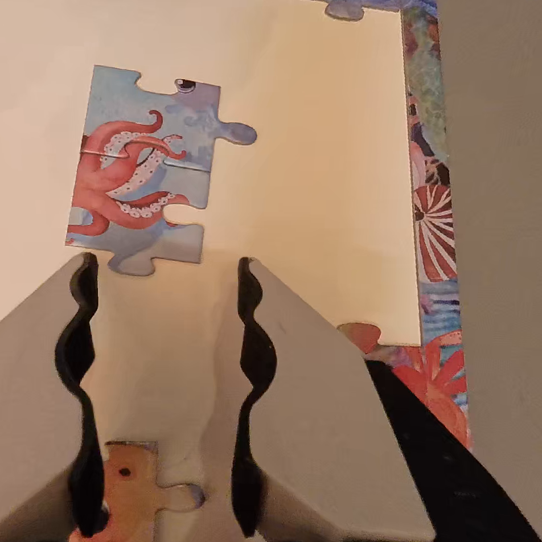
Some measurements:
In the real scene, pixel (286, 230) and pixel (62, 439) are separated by 11.8 cm, point to point.
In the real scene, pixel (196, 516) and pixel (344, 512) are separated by 9.0 cm, point to point.
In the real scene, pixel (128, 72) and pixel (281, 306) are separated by 11.4 cm, point to point.
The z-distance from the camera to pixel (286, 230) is 17.2 cm.
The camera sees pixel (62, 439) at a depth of 6.8 cm.
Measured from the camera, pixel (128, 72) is 16.9 cm away.
